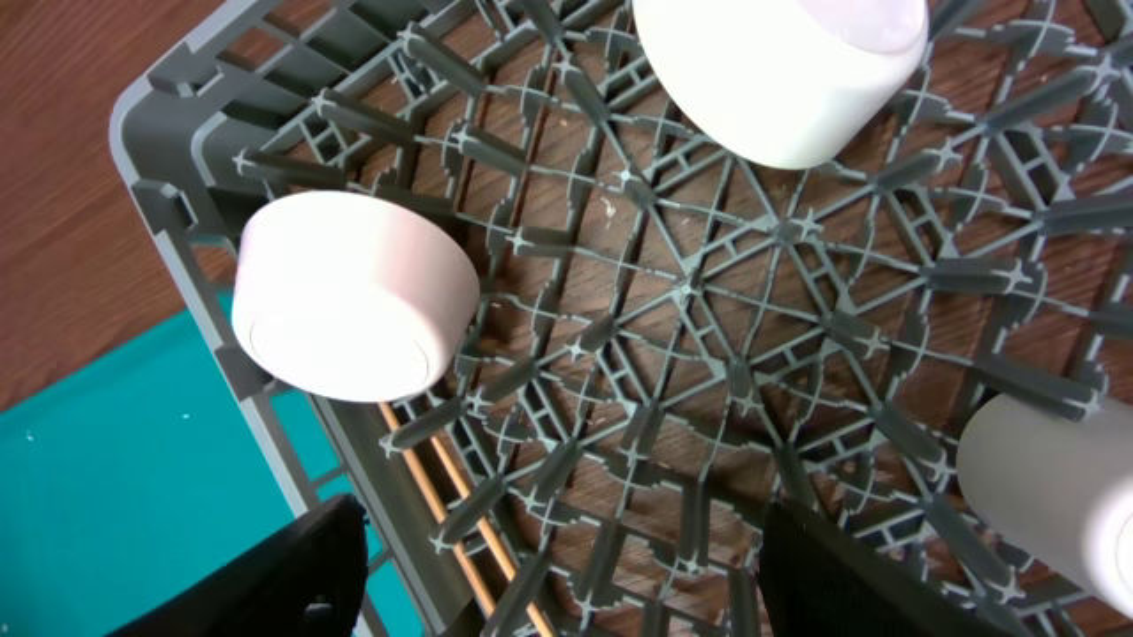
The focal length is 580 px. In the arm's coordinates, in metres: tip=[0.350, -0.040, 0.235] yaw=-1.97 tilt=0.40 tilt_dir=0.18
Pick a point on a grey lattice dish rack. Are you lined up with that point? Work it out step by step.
Grey lattice dish rack: pixel (647, 361)
Going straight down, the gripper lands at: (658, 340)
Error right in the picture ≈ -0.006 m
Error up in the picture ≈ -0.013 m
Picture right, in the arm's axes = (cos(yaw), sin(yaw)) = (cos(-1.97), sin(-1.97)) = (-0.389, -0.921)
Picture up, in the arm's axes = (-sin(yaw), cos(yaw)) = (0.921, -0.389)
Move = error right × picture right + error up × picture up = -0.006 × (-0.389, -0.921) + (-0.013) × (0.921, -0.389) = (-0.010, 0.011) m
Target = tip + move = (0.350, -0.040) + (-0.010, 0.011) = (0.340, -0.029) m
Distance to move = √((-0.010)² + 0.011²) = 0.015 m
Lined up (within 0.02 m)? 0.015 < 0.02, so yes
